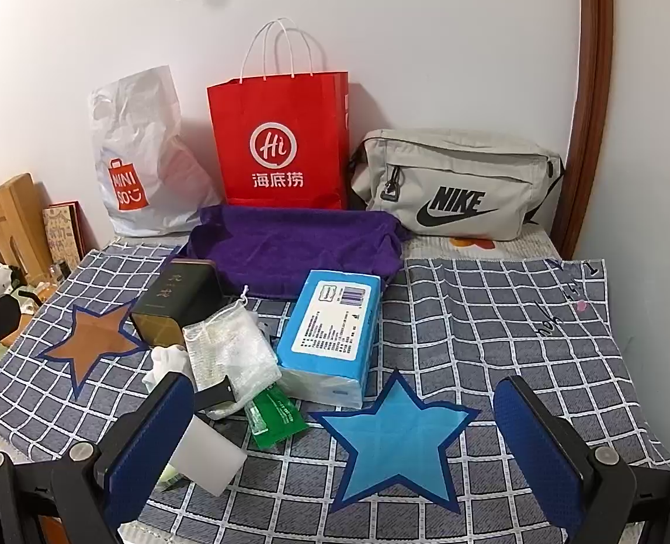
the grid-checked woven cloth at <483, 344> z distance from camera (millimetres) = 401
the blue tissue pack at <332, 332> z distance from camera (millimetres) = 364
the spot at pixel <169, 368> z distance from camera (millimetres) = 332
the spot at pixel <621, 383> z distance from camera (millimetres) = 320
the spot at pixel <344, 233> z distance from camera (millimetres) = 629
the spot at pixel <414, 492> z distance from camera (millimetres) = 267
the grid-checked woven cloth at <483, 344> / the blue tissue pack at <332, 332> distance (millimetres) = 187
